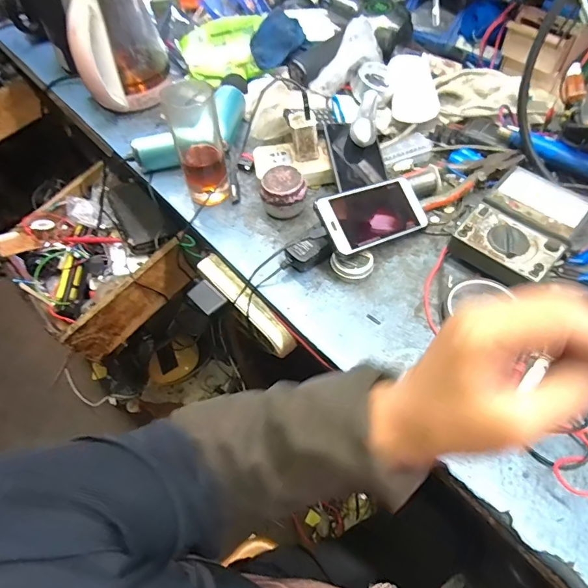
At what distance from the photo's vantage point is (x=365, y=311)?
0.487m

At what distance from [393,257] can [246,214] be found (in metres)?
0.213

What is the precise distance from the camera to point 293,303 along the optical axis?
496 mm

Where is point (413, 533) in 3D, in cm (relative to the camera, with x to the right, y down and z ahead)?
(26.9, 53.8, 93.0)

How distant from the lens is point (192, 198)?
0.607 m

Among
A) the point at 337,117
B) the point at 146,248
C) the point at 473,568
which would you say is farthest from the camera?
the point at 473,568

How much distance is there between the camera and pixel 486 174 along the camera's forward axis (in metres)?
0.585

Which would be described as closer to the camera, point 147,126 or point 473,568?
point 147,126

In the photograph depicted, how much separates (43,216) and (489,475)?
871mm

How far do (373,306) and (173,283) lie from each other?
15.09 inches

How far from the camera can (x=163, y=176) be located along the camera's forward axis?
0.665 m

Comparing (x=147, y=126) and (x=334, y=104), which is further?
(x=147, y=126)

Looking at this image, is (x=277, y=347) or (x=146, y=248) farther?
(x=146, y=248)

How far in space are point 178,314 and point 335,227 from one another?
2.888 feet

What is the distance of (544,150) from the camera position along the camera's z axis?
0.581 meters

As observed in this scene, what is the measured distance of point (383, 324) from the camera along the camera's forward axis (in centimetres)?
47.4

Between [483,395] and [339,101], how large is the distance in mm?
544

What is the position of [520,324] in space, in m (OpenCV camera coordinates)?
(0.117, 0.016, 0.213)

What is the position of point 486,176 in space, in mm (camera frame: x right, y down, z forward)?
(270, -165, 582)

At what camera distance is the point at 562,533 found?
1.133ft

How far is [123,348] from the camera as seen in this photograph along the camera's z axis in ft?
4.413

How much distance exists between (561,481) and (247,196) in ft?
1.643

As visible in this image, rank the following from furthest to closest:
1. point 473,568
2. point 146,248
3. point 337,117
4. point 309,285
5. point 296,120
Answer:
point 473,568, point 146,248, point 337,117, point 296,120, point 309,285
